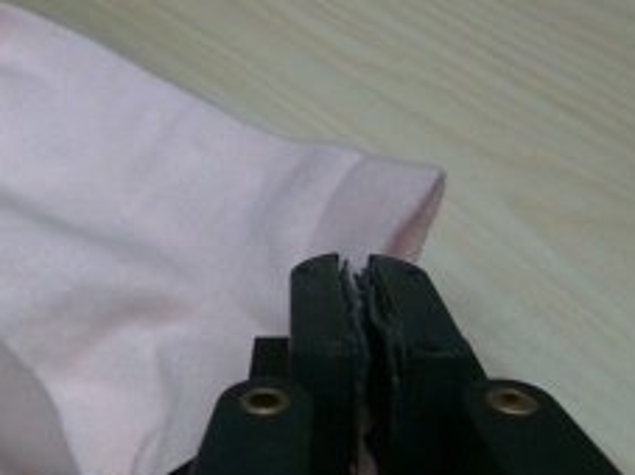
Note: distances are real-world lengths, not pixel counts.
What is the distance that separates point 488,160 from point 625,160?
52mm

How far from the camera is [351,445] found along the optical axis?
0.078 metres

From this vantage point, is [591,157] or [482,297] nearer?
[482,297]

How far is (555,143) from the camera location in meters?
0.240

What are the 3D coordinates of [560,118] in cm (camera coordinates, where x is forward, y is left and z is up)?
(24.6, -9.6, 4.7)

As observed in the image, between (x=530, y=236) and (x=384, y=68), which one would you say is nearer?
(x=530, y=236)

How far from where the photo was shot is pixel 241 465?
5.9cm

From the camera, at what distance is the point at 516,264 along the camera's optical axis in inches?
8.52

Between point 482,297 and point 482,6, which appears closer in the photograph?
point 482,297

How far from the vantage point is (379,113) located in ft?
0.819

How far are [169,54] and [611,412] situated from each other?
0.222 meters

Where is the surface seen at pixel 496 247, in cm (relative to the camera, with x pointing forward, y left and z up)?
(22.0, -6.4, -0.4)

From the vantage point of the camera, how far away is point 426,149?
0.241 m

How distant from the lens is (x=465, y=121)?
24.6 cm

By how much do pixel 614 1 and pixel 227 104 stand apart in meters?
0.176

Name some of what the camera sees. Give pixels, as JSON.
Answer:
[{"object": "sock", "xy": [116, 238]}]

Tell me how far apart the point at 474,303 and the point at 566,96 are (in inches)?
3.97

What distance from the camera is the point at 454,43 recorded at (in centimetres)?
26.6
